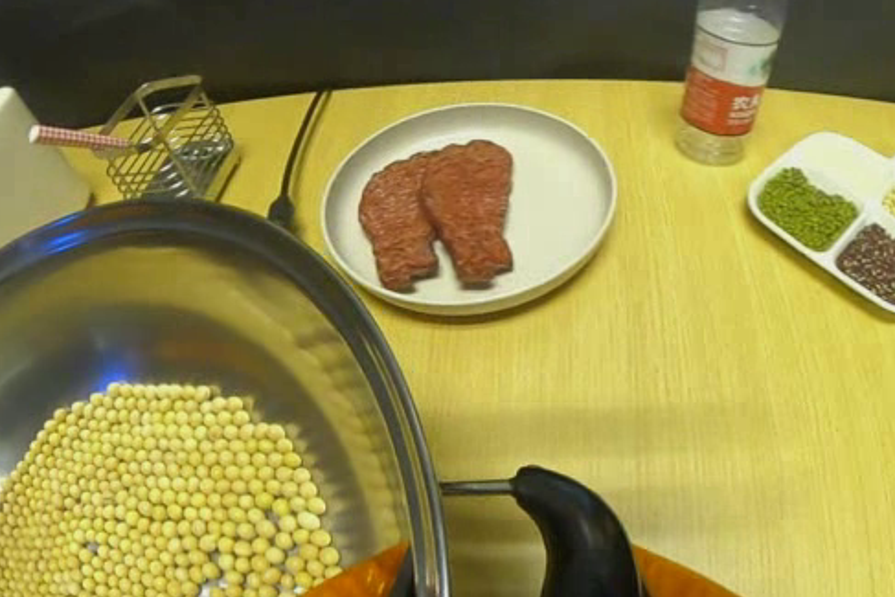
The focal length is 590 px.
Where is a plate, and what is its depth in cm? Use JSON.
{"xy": [555, 190], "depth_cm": 42.4}
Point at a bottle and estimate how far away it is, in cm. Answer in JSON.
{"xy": [730, 43], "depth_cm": 34.4}
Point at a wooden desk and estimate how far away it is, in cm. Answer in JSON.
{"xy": [831, 447], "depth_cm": 29.4}
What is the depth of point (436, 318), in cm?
37.4
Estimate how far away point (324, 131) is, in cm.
49.6
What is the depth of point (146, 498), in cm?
18.3
